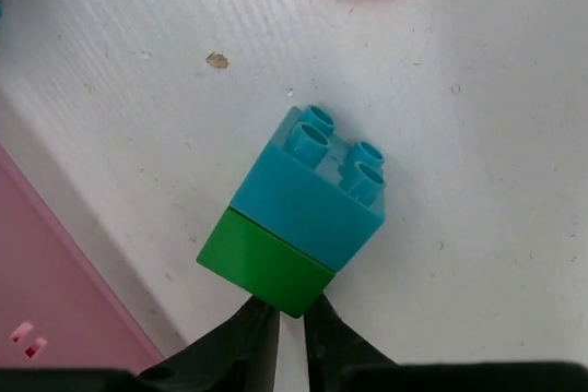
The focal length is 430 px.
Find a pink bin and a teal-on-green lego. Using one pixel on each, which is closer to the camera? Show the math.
Pink bin: pixel (33, 306), depth: about 13.4 cm
Teal-on-green lego: pixel (313, 189), depth: about 9.6 cm
Comparison: 9.6 < 13.4
Closer: teal-on-green lego
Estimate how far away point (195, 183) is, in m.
0.135
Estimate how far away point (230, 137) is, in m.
0.125
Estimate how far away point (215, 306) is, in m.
0.162
